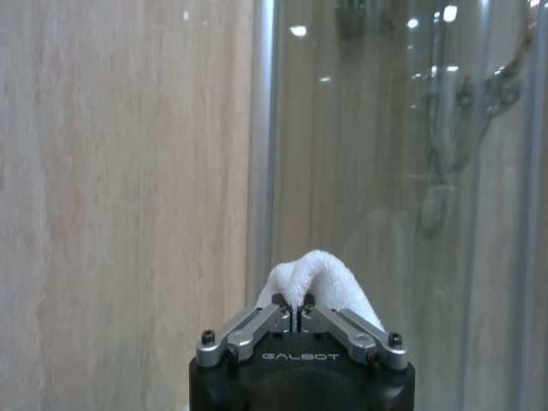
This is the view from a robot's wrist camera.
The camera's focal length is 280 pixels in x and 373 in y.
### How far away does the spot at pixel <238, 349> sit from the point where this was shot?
12.1cm

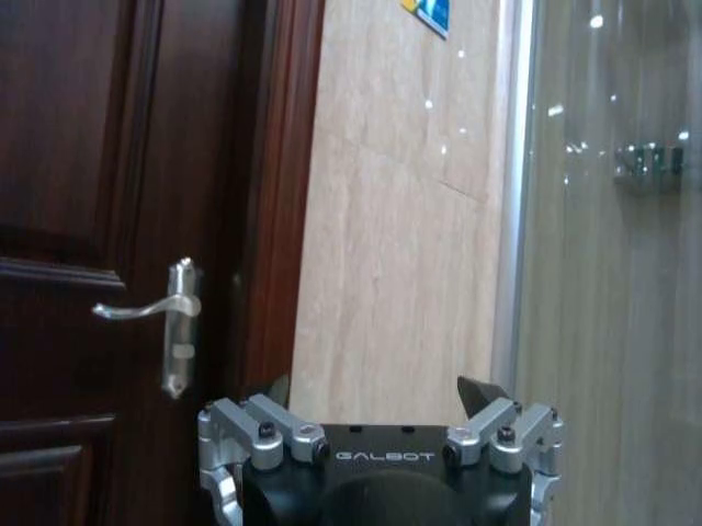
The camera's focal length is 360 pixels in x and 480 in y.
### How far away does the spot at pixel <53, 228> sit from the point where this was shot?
42.0cm

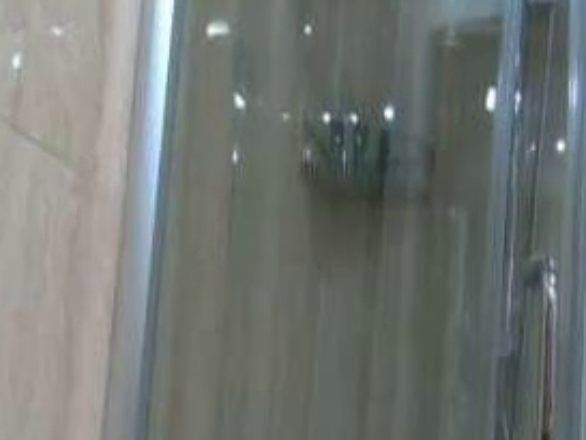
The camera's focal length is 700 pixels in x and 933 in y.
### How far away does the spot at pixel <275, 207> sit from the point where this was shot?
77.2cm

